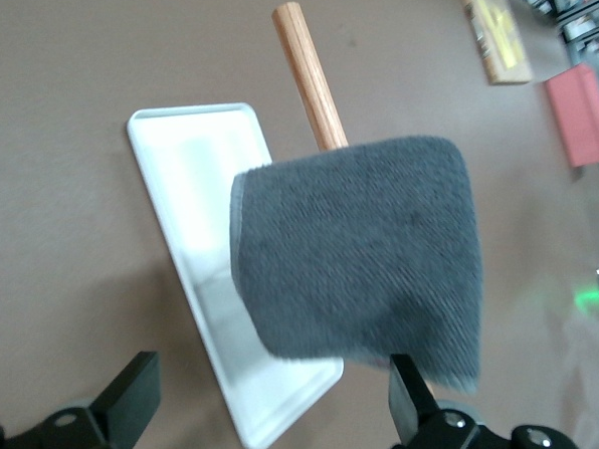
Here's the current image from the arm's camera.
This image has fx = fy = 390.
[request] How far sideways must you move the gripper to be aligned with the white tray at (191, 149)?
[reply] Maybe 7 centimetres to the left.
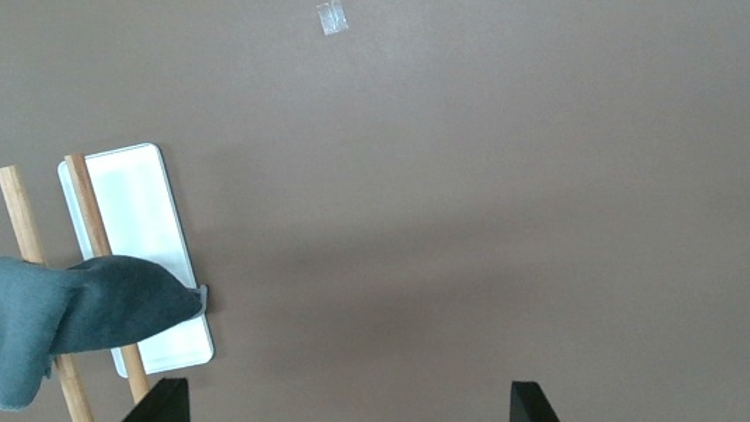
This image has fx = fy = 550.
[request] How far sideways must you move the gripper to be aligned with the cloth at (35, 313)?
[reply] Maybe 26 centimetres to the left.
